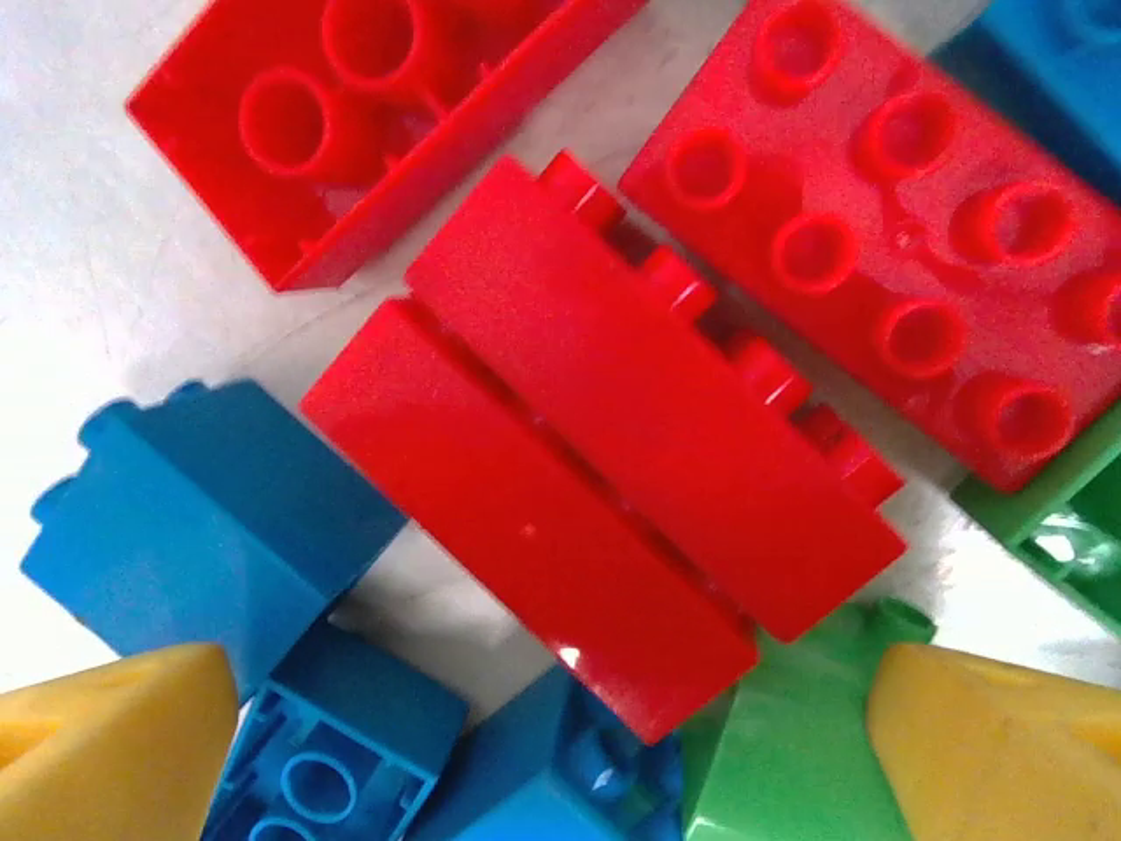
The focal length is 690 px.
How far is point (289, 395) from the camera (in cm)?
12.0
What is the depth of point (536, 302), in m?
0.080
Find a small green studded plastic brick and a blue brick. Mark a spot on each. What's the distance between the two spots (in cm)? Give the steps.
Small green studded plastic brick: pixel (780, 761), depth: about 8.7 cm
Blue brick: pixel (212, 524), depth: about 9.4 cm
Gap in the image plane: about 8.1 cm
Depth gap = 9.4 - 8.7 = 0.7 cm
Distance = sqrt(gap in the image plane^2 + depth gap^2) = sqrt(8.1^2 + 0.7^2) = 8.1 cm
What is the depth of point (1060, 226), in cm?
7.4
